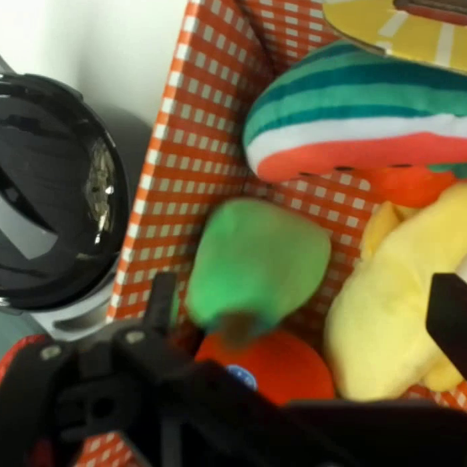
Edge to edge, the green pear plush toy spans 0.057 m.
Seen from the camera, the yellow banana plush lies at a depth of 0.227 m.
